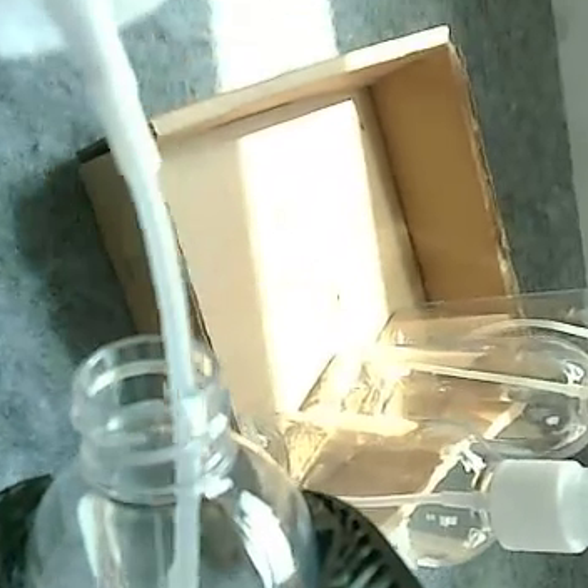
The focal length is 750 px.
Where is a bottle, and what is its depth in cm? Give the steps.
Position in the image: (101, 542)
Edge pixels: (29, 550), (314, 550)
Span in the image = 314 - 29 = 285 px
True span ≈ 4.2 cm
Distance from the camera = focal length * true span / span in the image = 750 * 4.2 / 285 = 11.1 cm
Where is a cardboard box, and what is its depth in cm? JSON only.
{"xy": [328, 186], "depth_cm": 29.8}
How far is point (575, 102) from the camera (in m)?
0.417
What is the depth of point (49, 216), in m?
0.227
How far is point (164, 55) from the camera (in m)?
0.253
